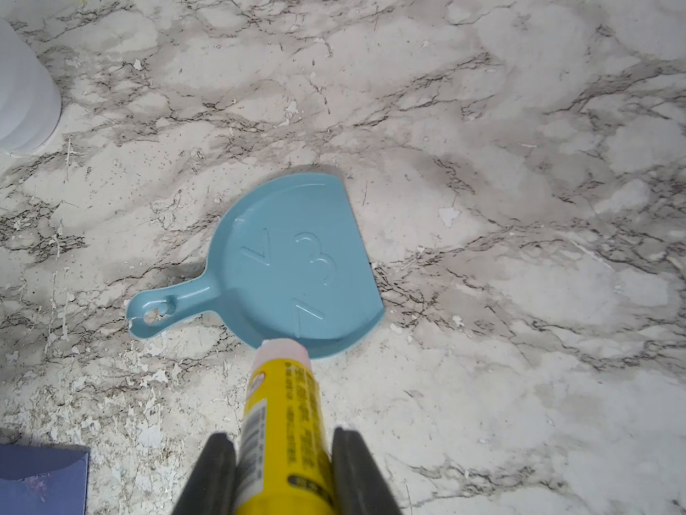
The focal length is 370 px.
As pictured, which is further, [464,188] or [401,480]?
[464,188]

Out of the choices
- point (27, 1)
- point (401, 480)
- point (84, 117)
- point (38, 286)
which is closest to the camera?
point (401, 480)

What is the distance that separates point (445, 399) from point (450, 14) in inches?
12.16

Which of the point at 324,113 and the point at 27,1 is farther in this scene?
the point at 27,1

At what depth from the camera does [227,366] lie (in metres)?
0.31

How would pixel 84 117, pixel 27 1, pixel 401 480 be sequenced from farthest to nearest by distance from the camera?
pixel 27 1 → pixel 84 117 → pixel 401 480

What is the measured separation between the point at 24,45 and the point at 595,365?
1.789 feet

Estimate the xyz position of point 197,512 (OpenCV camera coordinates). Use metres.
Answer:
(-0.024, 0.039, 0.059)

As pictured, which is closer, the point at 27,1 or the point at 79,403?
the point at 79,403

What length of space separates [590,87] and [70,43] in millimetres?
513

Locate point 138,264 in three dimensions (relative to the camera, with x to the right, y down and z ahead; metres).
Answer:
(-0.196, 0.006, 0.324)

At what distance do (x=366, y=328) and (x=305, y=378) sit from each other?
202 millimetres

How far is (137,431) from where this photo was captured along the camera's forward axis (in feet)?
0.99

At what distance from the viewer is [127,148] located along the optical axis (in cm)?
34.2

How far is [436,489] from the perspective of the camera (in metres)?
0.29

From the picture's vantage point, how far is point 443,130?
334mm

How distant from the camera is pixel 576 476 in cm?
29.4

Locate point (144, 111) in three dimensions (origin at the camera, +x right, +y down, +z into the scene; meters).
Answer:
(-0.206, -0.141, 0.347)

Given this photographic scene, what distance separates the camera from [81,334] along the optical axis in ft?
1.03

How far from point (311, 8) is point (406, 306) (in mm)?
280

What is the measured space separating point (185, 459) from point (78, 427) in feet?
0.36

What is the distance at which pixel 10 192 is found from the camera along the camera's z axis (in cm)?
34.0

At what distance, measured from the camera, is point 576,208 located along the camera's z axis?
0.32m
